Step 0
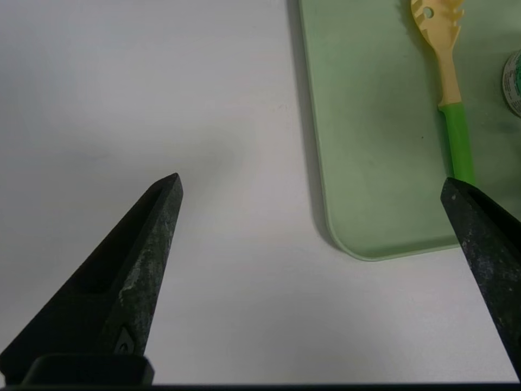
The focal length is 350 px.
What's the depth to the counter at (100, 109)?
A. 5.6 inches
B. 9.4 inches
B

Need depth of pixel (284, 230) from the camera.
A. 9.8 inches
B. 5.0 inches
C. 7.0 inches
A

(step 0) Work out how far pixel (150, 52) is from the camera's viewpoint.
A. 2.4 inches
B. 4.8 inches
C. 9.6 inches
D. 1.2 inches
C

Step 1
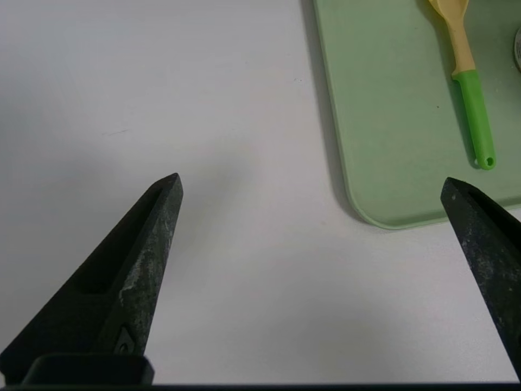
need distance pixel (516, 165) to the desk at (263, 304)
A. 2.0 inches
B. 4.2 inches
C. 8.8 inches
C

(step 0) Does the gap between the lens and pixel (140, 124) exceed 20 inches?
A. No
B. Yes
A

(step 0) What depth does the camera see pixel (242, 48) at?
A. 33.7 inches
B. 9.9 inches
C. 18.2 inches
B

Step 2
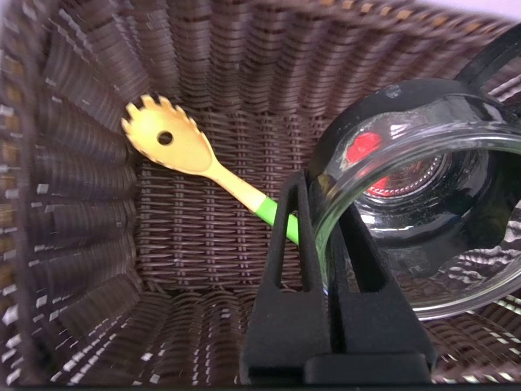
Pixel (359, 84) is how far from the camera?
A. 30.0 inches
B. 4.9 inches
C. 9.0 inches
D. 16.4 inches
C

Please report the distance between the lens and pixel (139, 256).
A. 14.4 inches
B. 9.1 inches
B

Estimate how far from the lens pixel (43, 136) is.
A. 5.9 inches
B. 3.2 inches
A

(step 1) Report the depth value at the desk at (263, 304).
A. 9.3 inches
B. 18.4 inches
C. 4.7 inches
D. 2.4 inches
A

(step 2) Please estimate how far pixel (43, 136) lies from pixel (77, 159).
1.0 inches

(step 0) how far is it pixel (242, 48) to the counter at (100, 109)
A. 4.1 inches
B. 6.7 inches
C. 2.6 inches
A

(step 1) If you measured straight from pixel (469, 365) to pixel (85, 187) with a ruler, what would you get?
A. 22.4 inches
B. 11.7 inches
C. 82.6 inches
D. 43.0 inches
B

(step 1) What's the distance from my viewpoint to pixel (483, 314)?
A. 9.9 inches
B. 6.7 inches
A

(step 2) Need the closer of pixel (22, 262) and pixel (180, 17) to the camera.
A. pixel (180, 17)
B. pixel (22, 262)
B

